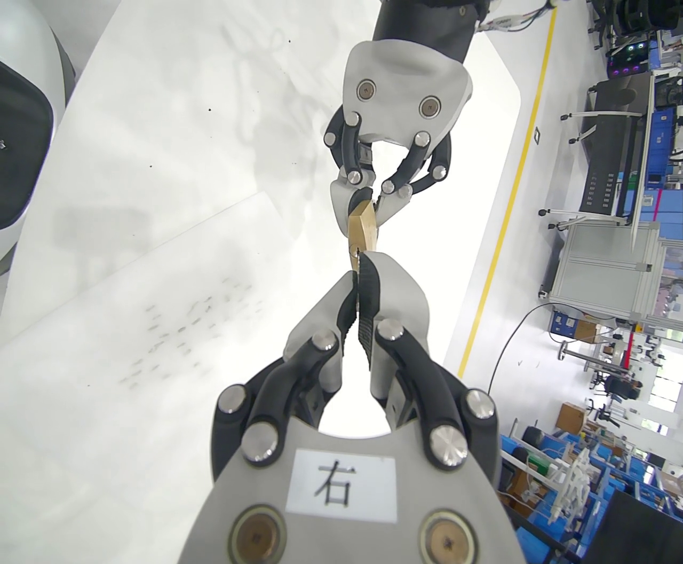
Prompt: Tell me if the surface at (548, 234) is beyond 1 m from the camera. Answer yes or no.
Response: yes

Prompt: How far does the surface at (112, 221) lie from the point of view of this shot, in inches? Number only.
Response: 8

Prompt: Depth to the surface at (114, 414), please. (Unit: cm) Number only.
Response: 22

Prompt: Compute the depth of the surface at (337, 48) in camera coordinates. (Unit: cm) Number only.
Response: 29

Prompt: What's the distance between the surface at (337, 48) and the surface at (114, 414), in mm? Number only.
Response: 457

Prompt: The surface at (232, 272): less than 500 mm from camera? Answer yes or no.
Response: yes

